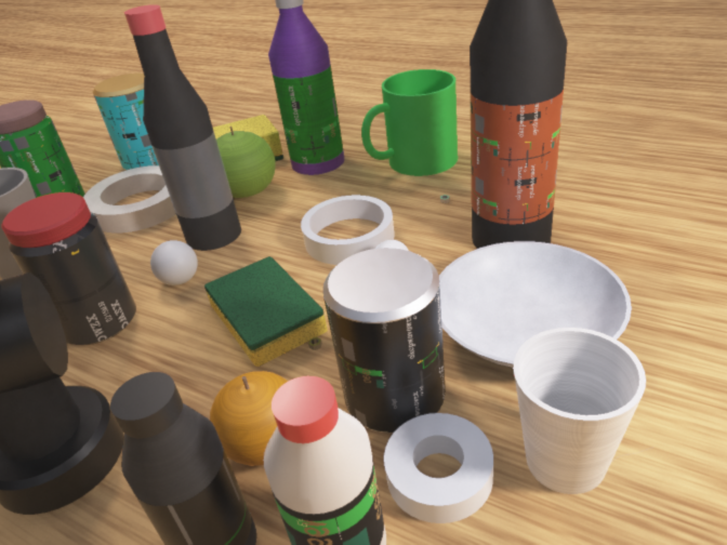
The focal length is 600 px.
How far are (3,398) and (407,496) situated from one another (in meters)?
0.24

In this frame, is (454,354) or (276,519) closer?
(276,519)

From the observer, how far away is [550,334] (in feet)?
1.18

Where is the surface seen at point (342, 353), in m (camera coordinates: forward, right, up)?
(0.385, -0.013, -0.051)

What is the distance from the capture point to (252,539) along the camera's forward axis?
0.36 m

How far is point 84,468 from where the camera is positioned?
1.300 ft

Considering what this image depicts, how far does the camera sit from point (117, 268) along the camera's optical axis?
0.53m

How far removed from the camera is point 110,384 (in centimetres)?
49.0

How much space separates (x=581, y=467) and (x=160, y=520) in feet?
0.76

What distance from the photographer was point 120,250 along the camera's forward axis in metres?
0.65

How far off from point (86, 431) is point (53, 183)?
40.4cm

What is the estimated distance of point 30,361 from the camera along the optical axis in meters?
0.34

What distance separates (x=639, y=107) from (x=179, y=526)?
0.75 metres

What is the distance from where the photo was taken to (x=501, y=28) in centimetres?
44.7

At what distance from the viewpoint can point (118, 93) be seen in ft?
2.42

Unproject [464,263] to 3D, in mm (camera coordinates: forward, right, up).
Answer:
(516, 87, 8)

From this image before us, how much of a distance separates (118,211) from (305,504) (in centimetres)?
49.0

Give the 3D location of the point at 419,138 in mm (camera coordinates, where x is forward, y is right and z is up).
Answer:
(681, 63, 151)

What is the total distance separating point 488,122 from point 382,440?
265 millimetres
